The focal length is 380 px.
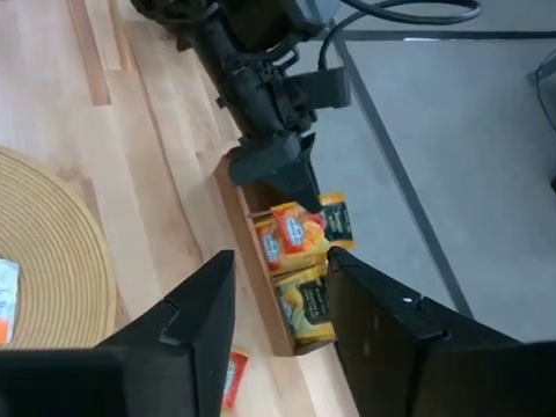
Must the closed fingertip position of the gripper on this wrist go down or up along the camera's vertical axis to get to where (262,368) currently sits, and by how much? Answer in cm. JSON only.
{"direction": "down", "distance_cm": 16.5}

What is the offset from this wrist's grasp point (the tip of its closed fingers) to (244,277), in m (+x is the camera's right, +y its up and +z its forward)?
(-0.044, -0.066, 0.349)

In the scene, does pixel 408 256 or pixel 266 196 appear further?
pixel 408 256

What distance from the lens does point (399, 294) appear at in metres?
0.078

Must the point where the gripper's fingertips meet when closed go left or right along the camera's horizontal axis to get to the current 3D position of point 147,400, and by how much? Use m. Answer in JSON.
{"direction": "left", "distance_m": 0.017}

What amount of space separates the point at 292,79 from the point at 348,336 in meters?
0.285

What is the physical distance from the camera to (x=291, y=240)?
16.89 inches

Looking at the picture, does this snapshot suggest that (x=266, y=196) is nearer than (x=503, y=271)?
Yes

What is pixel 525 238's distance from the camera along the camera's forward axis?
200.7 cm

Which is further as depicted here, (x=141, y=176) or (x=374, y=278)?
(x=141, y=176)

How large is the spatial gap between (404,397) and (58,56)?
546 millimetres

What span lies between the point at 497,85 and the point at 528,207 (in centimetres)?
81.8

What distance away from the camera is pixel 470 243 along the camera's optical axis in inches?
72.56

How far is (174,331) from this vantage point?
0.202 feet

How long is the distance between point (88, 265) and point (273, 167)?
24.2 centimetres

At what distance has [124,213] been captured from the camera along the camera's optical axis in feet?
1.401

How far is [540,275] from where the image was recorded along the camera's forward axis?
1952 millimetres

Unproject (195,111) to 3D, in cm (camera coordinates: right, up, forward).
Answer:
(-11.5, 13.3, 51.2)

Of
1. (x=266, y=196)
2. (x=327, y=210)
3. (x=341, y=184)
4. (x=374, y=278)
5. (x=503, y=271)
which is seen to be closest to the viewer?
(x=374, y=278)

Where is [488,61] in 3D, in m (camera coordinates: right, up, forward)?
(1.335, 0.935, 2.464)

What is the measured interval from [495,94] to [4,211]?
264.9 cm

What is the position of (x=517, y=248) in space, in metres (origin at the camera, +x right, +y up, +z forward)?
(1.195, -0.199, 1.959)

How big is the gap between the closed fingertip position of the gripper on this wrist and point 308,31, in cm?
22.3

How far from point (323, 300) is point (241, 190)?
0.159 m

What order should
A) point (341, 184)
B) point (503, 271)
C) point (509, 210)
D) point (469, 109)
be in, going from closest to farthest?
point (341, 184)
point (503, 271)
point (509, 210)
point (469, 109)

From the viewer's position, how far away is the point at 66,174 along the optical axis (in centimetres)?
41.5

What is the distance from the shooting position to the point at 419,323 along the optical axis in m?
0.066
